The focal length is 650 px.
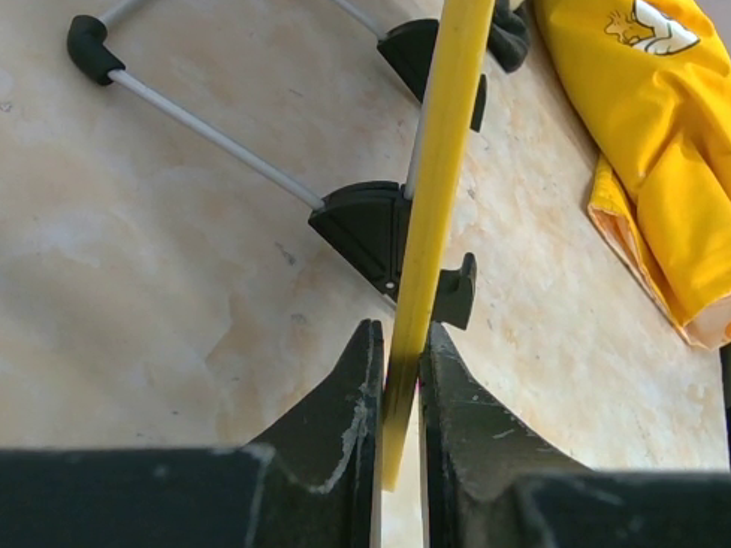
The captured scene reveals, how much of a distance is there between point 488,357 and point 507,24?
33.7 centimetres

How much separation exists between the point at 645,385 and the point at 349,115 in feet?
0.81

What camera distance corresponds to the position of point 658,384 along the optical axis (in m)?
0.41

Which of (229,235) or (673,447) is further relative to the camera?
(673,447)

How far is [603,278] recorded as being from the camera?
43.2 cm

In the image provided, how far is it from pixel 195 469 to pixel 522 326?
306 mm

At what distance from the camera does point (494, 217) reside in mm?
364

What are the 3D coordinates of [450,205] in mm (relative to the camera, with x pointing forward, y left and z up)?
(105, -14, 11)

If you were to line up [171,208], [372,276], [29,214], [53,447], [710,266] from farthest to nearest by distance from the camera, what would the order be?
[710,266] → [372,276] → [171,208] → [29,214] → [53,447]

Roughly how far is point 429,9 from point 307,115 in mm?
214

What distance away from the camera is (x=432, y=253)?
0.362 ft

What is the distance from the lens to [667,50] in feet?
1.68

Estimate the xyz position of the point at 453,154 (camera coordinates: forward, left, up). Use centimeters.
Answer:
(9.7, -1.3, 1.8)

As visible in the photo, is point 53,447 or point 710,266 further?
point 710,266

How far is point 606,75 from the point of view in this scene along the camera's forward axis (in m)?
0.52

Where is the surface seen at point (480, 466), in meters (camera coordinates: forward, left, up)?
(0.074, -0.013, -0.022)

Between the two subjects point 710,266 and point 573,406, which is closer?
point 573,406

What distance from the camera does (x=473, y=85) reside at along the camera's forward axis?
90mm

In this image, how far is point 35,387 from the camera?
0.519ft

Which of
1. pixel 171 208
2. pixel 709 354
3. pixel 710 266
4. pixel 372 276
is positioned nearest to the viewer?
pixel 171 208

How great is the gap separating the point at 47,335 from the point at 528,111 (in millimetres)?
409

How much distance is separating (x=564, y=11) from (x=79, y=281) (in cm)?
50.3

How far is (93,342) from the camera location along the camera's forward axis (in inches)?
6.82
